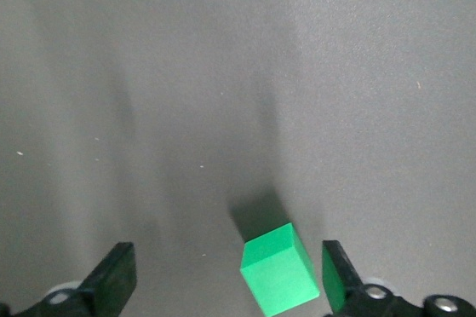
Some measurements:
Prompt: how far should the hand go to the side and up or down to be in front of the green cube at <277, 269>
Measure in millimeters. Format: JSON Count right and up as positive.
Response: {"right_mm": 26, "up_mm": -15}

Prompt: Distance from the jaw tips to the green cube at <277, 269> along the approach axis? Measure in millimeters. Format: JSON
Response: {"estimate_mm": 24}

